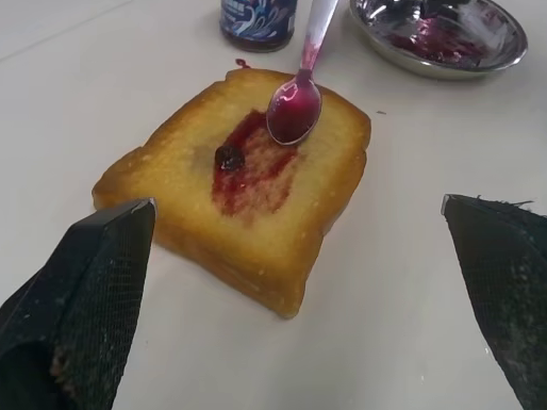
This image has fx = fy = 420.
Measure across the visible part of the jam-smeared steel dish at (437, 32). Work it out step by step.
Actual size ≈ 13.2 cm
Endpoints: (350, 11), (524, 53)
Apparent size = sqrt((524 - 350)^2 + (53 - 11)^2) = 179 px
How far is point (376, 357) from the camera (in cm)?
17.8
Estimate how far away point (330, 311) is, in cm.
19.0
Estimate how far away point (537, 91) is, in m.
0.317
